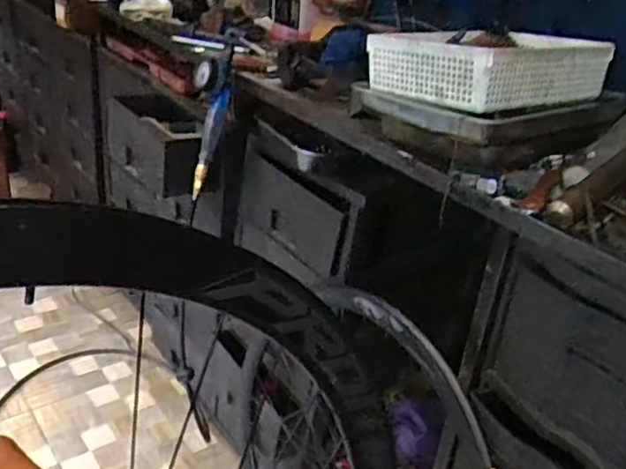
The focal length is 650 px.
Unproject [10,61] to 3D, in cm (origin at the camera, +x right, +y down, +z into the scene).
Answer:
(-113.5, -65.1, 246.6)

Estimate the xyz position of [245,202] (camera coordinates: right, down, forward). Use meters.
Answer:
(-0.140, -0.067, 1.346)

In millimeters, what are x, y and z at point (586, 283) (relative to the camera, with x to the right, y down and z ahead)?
(318, 57, 744)

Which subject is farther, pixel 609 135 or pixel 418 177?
pixel 609 135

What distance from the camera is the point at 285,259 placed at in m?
1.273

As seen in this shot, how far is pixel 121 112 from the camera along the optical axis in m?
1.402

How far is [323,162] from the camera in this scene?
1147mm

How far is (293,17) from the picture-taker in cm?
158.3

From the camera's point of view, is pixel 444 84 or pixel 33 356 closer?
pixel 444 84

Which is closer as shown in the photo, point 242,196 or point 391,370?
point 391,370

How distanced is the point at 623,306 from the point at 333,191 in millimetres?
541

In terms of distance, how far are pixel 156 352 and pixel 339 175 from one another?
99.2 centimetres

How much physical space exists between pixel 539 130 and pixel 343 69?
1.297 feet

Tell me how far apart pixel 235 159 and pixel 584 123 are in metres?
0.683

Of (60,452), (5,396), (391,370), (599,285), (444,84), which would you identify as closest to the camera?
(599,285)

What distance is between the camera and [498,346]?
0.891 metres

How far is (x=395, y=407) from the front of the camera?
1.239 meters

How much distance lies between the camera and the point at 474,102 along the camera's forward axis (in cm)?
86.4

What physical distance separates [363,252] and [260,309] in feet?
2.400

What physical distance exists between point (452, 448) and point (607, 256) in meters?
0.395

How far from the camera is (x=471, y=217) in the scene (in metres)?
0.859

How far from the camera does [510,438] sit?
84.0cm

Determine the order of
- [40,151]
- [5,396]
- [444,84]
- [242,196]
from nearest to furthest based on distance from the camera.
[444,84], [242,196], [5,396], [40,151]
